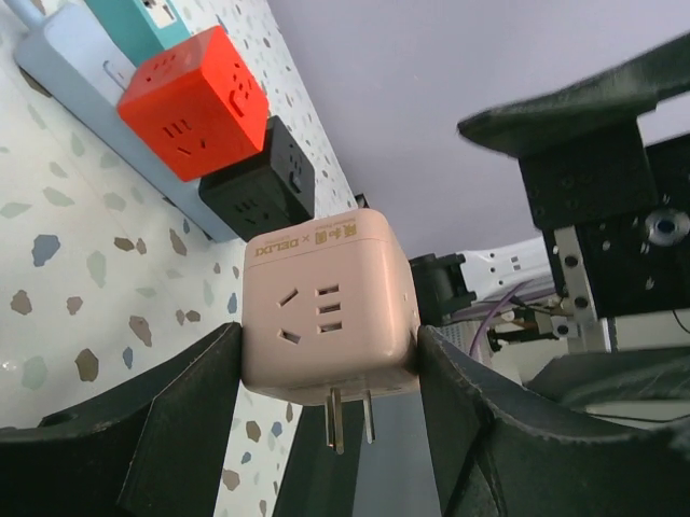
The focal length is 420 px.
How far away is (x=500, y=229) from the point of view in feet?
2.669

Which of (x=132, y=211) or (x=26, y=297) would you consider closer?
(x=26, y=297)

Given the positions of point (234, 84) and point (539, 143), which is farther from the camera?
point (234, 84)

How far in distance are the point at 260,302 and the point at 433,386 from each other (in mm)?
64

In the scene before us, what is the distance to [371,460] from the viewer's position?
487 millimetres

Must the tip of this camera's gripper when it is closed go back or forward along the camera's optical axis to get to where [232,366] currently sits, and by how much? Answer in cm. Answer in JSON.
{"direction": "back", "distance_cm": 1.8}

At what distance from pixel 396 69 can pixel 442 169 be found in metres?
0.191

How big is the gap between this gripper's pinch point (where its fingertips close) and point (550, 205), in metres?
0.124

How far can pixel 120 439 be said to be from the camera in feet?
0.218

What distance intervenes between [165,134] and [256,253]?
13.4 centimetres

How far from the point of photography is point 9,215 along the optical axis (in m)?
0.191

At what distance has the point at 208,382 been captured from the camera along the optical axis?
108 mm

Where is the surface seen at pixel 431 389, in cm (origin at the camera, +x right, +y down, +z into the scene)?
(2.3, 3.6, 11.9)

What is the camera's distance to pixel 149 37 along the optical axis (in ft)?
0.934

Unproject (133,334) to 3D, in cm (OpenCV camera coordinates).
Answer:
(-12.4, 4.1, 23.6)

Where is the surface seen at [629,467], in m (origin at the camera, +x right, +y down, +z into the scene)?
(0.028, 0.021, 0.042)

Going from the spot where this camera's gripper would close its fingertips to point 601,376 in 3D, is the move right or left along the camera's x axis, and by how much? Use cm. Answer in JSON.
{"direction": "right", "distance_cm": 8.5}

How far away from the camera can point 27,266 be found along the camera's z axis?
19.2 centimetres

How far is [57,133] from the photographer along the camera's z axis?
226 mm

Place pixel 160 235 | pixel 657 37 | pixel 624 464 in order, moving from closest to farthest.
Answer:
pixel 624 464 < pixel 160 235 < pixel 657 37

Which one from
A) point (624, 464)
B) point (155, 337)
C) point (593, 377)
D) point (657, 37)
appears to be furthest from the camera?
point (657, 37)

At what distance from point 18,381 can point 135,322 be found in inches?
2.69

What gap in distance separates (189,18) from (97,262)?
284 mm

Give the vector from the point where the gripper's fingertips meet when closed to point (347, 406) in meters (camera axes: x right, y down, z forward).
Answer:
(0.003, 0.135, 0.315)

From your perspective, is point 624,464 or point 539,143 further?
point 539,143

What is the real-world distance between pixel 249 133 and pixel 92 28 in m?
0.105

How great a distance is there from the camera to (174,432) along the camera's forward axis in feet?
0.285
